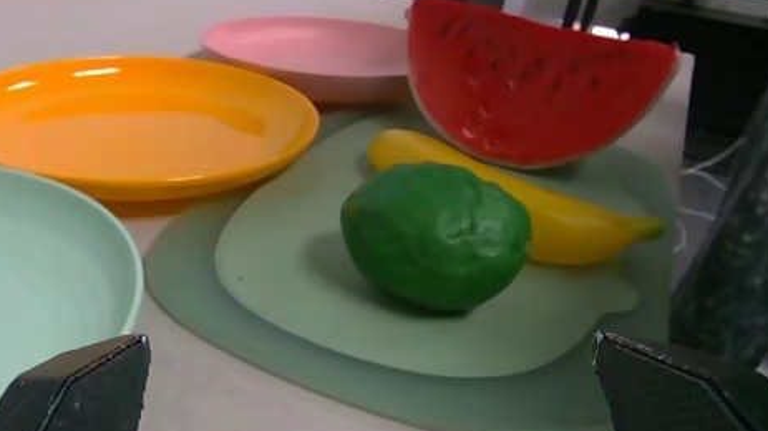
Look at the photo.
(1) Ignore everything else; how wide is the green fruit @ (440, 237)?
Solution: 2.6 in.
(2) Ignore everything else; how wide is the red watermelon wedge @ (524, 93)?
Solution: 3.0 in.
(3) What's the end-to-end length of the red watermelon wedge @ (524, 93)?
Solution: 5.2 in.
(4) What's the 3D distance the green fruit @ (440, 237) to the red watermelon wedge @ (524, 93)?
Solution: 7.4 in.
